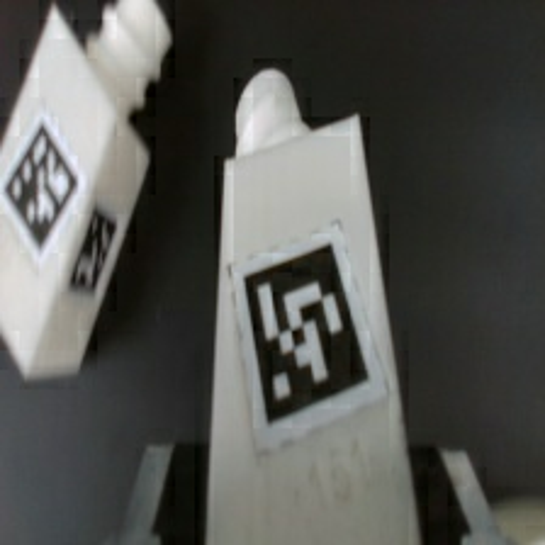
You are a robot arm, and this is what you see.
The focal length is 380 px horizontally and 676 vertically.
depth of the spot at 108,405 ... 17.0 centimeters.
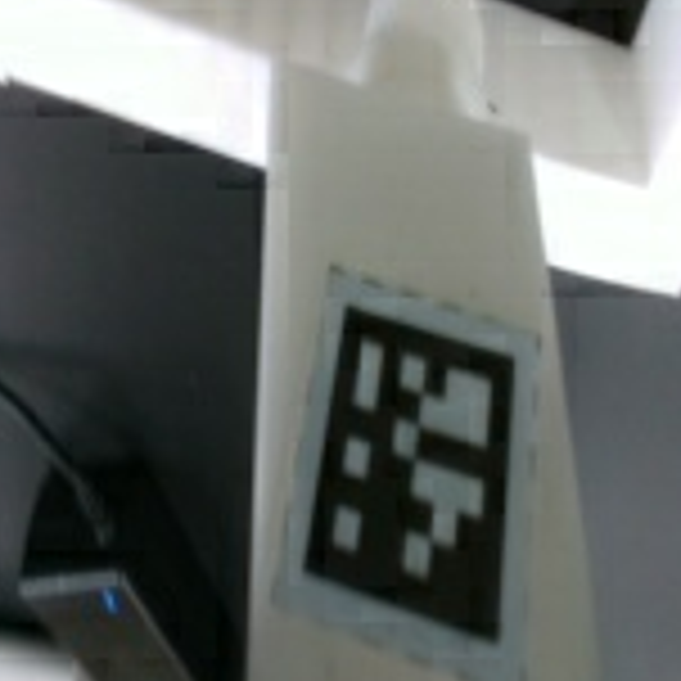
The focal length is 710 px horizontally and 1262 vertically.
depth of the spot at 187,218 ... 23.3 centimeters.
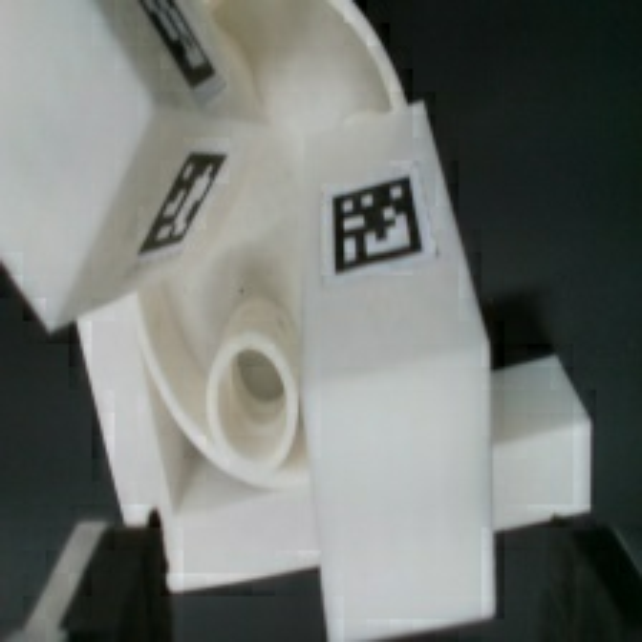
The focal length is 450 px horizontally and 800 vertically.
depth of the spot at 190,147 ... 10.2 centimeters.
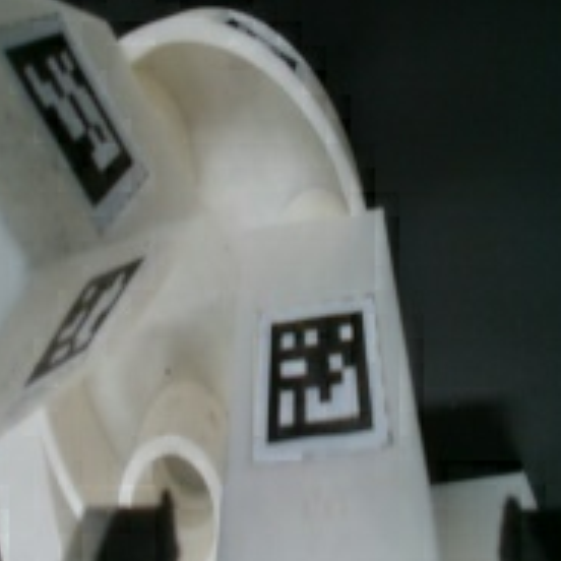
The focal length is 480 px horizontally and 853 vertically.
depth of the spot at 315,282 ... 11.0 centimeters.
